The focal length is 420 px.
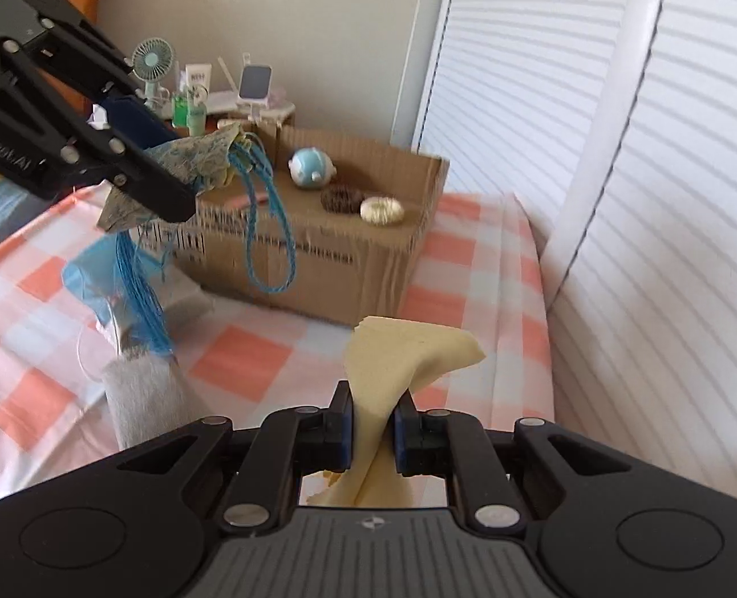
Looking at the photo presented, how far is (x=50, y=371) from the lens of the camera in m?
0.239

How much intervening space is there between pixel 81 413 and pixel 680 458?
1.423 ft

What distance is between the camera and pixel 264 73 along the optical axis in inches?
30.75

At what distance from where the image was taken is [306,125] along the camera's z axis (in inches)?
42.98

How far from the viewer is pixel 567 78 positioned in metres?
0.457

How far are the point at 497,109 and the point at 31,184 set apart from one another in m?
0.710

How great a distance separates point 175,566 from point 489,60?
83.2 cm

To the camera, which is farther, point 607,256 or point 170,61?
point 170,61

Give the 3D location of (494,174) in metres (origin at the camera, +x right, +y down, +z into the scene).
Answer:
(0.213, -0.210, 0.676)

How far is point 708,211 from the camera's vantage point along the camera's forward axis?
0.241 meters

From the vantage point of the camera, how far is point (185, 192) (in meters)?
0.158

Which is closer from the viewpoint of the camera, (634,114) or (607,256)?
(634,114)

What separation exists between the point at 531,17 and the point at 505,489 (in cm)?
69.6

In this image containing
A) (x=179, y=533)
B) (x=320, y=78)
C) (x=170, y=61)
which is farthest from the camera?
(x=320, y=78)

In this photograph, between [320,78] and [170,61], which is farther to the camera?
[320,78]

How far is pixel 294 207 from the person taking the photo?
44.1 cm

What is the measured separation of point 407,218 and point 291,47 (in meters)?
0.781

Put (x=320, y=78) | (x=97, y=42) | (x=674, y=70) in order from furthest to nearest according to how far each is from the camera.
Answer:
(x=320, y=78)
(x=674, y=70)
(x=97, y=42)

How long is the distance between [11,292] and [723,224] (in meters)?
0.595

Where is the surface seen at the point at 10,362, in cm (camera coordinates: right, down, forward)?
(-27.1, 4.9, 23.4)

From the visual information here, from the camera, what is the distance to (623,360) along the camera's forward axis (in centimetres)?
33.6

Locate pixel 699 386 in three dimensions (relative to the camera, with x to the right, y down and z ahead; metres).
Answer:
(0.250, 0.067, 0.245)

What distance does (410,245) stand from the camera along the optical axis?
10.99 inches
